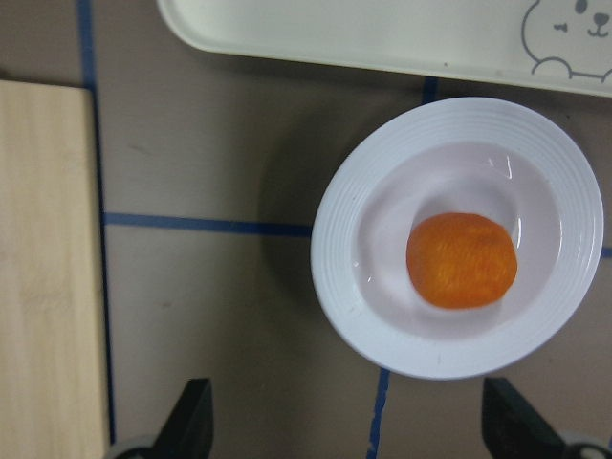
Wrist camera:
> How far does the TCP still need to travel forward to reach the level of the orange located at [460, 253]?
Approximately 14.5 centimeters.
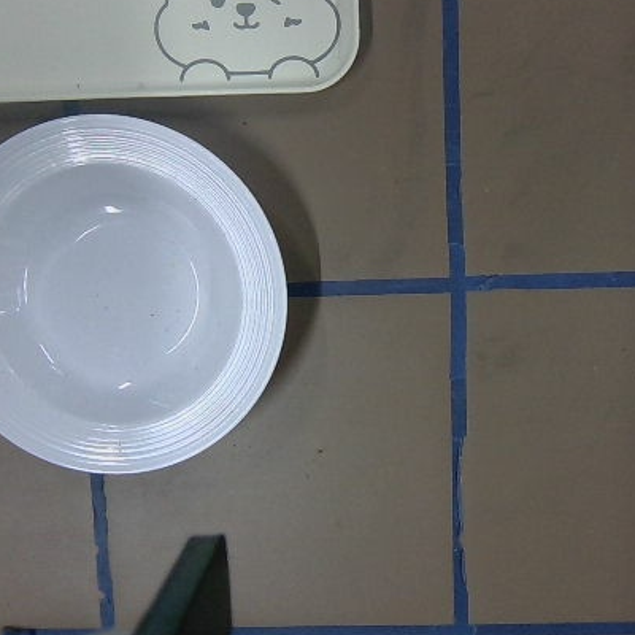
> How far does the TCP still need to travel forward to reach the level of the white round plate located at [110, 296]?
Approximately 32.2 centimeters.
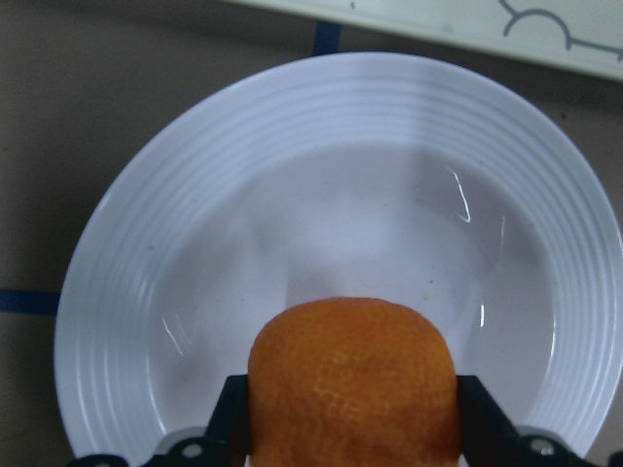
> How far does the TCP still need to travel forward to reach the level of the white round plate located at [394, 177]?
Approximately 2.0 centimeters.
